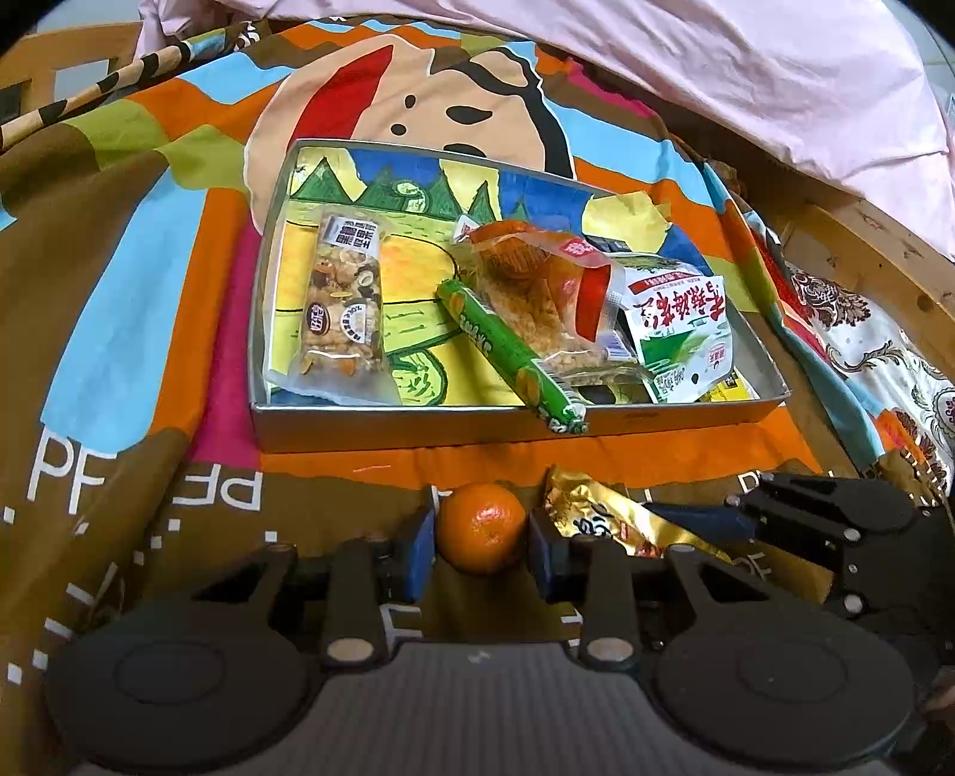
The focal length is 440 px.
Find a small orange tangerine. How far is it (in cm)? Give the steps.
Location: (482, 527)
Edges: (481, 483), (481, 575)
Span in the image = 575 - 483 = 92 px
True span ~ 3.1 cm
Depth = focal length * true span / span in the image = 440 * 3.1 / 92 = 14.8 cm
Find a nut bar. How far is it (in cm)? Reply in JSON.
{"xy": [343, 304], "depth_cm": 18.8}
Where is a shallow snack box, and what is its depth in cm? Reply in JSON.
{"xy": [417, 427], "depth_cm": 17.6}
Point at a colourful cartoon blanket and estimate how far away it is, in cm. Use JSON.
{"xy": [149, 298], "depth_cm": 15.5}
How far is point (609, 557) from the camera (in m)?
0.09
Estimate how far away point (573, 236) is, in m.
0.20
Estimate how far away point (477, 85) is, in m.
0.37
